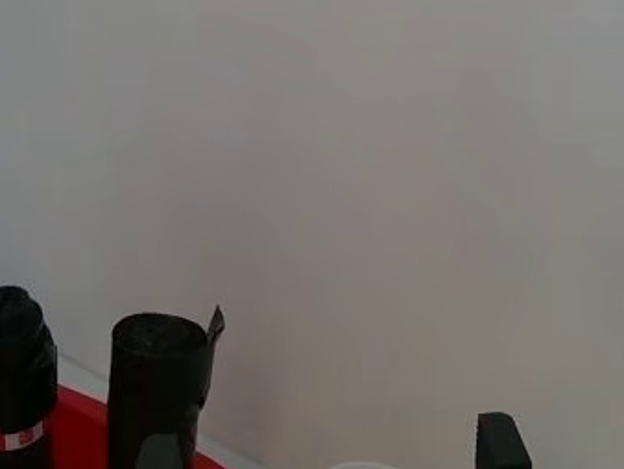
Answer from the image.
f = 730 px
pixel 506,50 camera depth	341 millimetres
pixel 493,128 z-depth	357 millimetres
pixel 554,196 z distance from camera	352 millimetres
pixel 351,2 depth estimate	372 millimetres
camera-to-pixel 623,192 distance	336 millimetres
